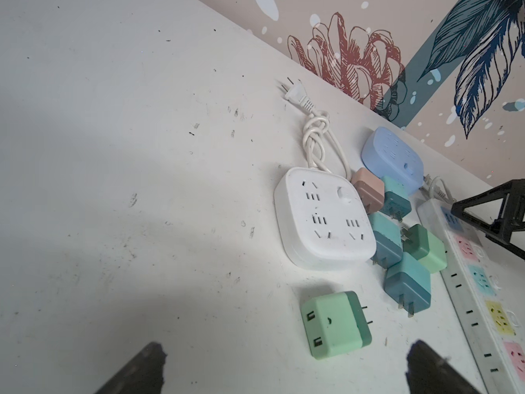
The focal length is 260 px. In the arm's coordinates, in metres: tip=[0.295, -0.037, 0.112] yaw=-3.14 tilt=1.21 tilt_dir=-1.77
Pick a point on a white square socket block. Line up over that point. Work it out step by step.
White square socket block: pixel (323, 223)
Where the gripper would land: (204, 391)
Error right in the picture ~ 0.080 m
Error up in the picture ~ 0.123 m
Picture right, in the arm's axes = (cos(yaw), sin(yaw)) = (cos(-3.14), sin(-3.14)) = (-1.000, -0.002)
Picture up, in the arm's axes = (-sin(yaw), cos(yaw)) = (0.002, -1.000)
Move = error right * picture right + error up * picture up = 0.080 * (-1.000, -0.002) + 0.123 * (0.002, -1.000) = (-0.080, -0.123) m
Goal = tip + move = (0.295, -0.037) + (-0.080, -0.123) = (0.215, -0.160) m
Distance to move = sqrt((-0.080)**2 + (-0.123)**2) = 0.147 m
Already lined up (within 0.02 m)? 0.147 >= 0.02, so no
